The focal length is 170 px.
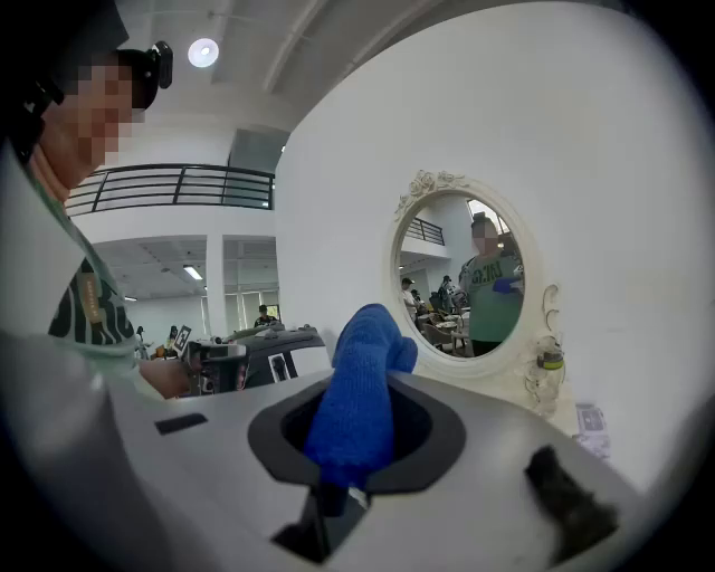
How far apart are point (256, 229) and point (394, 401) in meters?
2.788

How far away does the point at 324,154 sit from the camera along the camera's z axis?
112.7 cm

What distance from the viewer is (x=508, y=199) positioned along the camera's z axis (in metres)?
0.335

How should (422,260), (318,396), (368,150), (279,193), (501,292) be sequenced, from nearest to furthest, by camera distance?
(318,396) → (501,292) → (422,260) → (368,150) → (279,193)

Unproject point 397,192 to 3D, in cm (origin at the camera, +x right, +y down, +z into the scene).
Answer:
(15.9, -39.2, 65.2)

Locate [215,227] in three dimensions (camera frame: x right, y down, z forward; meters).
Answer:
(-2.017, -0.819, 1.883)

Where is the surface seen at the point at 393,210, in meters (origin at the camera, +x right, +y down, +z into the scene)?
(0.147, -0.320, 0.678)

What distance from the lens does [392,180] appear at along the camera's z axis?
0.663 metres

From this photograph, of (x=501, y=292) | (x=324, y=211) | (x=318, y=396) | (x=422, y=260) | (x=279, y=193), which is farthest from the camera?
(x=279, y=193)

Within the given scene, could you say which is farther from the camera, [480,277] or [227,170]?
[227,170]

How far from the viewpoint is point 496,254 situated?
1.358 feet

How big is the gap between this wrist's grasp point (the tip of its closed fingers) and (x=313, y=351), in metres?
0.859

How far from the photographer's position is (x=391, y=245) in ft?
2.187

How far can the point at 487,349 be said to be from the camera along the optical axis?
1.405ft

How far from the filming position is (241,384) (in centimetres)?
24.8

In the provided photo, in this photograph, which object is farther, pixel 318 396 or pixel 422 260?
pixel 422 260

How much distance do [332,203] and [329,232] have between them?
0.197 m

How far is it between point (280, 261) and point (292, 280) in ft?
1.755

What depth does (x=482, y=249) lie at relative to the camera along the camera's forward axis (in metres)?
0.452

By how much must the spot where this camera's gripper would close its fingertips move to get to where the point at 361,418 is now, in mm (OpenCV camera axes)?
(8, 3, -45)

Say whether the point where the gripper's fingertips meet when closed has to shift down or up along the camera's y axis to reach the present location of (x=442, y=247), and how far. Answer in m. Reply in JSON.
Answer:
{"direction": "up", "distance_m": 0.190}

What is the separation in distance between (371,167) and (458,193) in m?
0.491

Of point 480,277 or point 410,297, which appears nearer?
point 480,277

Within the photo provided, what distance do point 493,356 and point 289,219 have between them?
208.1cm

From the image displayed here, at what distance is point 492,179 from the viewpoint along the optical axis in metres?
0.361

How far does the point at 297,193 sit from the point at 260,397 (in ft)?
6.280

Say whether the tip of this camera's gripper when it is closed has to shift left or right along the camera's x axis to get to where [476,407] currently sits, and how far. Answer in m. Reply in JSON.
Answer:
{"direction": "right", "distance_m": 0.056}
